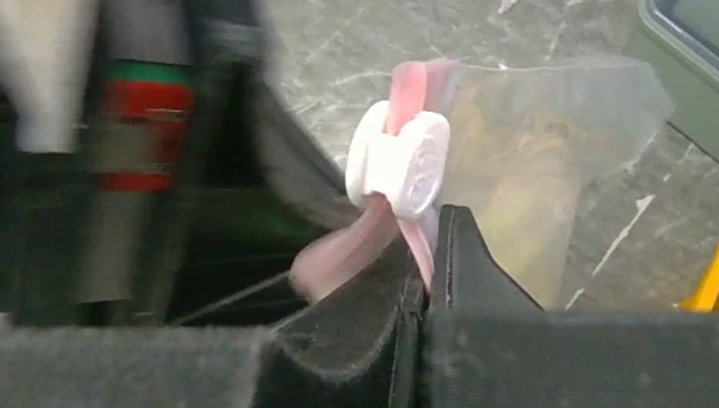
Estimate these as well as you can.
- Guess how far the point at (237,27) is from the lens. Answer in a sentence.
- The depth of the point at (237,27) is 106 mm.
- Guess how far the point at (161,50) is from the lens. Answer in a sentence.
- The distance between the camera and the point at (161,50) comes out to 97 mm.
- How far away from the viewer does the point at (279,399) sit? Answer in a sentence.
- The range from the camera to the point at (279,399) is 40 mm.
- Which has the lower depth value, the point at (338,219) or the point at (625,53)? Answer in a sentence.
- Looking at the point at (338,219) and the point at (625,53), the camera sits closer to the point at (338,219).
